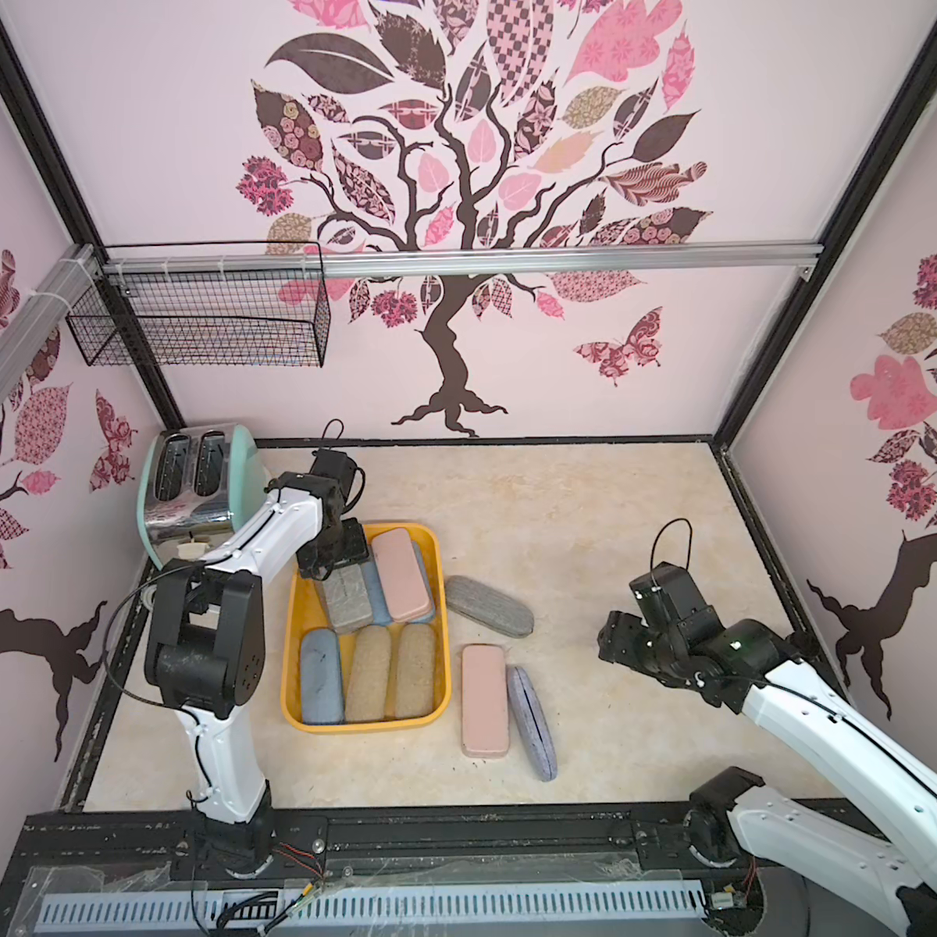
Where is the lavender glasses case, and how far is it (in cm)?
(528, 710), 81.2 cm
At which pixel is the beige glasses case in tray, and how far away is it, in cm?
(413, 672), 86.8 cm
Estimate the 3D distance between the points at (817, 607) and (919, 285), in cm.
53.1
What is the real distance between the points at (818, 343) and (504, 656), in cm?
78.1
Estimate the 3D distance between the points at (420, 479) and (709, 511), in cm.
57.9
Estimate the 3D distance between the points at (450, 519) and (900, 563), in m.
0.710
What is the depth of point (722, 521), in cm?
110.8
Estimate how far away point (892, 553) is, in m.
0.829
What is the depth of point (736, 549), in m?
1.069
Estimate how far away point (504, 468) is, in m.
1.194
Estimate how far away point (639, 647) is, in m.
0.708
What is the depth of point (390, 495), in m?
1.142
